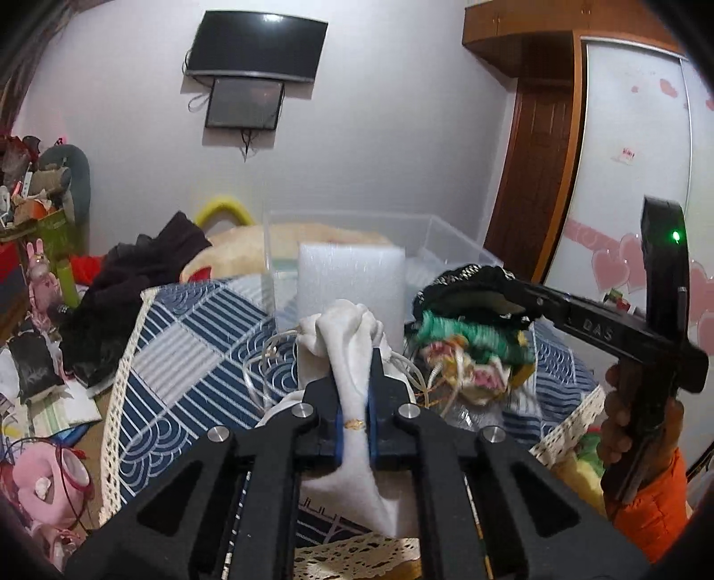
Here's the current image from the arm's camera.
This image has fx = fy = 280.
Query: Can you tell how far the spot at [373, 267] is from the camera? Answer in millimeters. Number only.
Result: 191
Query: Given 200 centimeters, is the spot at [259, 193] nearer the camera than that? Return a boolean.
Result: True
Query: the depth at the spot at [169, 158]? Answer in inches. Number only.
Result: 43.0
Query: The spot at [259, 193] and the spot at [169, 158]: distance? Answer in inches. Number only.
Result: 22.7
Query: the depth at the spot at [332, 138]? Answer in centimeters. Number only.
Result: 142.6
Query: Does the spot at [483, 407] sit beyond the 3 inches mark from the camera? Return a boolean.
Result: True
